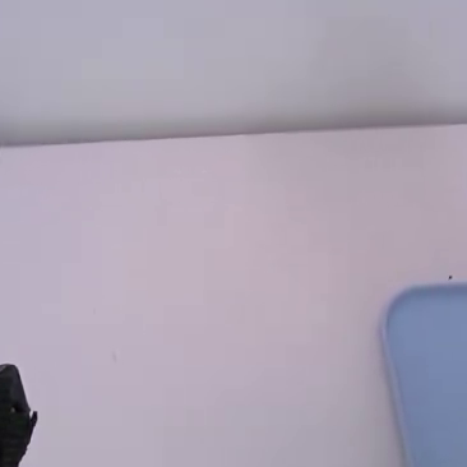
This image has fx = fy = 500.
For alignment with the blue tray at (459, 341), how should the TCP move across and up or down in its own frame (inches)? 5.2 right / 6.3 down
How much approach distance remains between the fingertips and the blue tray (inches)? 7.8
